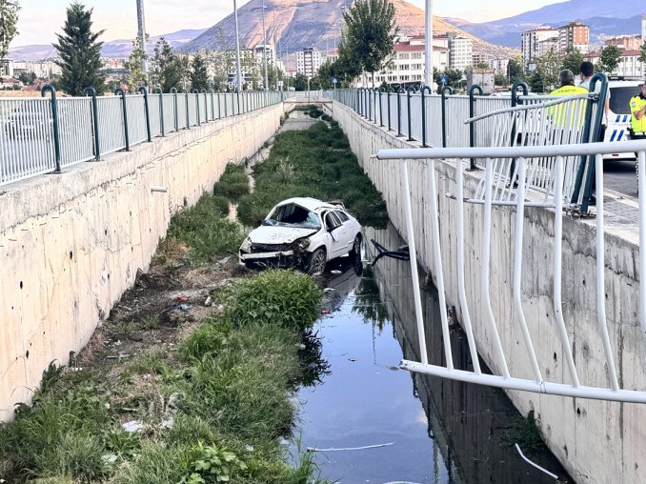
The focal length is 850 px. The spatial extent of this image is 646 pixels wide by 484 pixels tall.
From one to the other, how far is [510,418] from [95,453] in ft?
13.8

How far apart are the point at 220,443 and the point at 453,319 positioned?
5614 millimetres

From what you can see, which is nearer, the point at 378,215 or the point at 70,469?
the point at 70,469

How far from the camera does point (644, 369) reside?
5404 mm

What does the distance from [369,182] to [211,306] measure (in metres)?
14.0

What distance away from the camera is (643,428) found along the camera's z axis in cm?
550

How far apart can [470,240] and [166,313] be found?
4.50 meters

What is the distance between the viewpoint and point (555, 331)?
24.0 ft

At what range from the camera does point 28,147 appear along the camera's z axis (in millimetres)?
9752

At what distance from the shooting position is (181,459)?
682cm

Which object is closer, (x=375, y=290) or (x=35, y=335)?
(x=35, y=335)

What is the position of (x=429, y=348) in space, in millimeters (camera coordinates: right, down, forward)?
(1464, 1464, 11739)

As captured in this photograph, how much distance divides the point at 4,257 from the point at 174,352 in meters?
2.98

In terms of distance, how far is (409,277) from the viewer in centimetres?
1593

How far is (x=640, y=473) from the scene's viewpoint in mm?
5561

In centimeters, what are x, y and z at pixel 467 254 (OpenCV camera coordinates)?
(194, 17, 1144)

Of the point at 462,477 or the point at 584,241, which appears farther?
the point at 462,477

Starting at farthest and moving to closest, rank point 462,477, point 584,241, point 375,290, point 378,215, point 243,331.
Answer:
point 378,215, point 375,290, point 243,331, point 462,477, point 584,241

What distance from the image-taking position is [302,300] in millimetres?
12153

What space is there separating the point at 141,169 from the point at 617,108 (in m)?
9.94

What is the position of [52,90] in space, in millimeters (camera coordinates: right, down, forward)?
(-3412, -1908, 10731)

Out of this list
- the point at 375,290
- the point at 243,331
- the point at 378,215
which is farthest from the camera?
the point at 378,215

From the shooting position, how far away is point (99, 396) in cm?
844
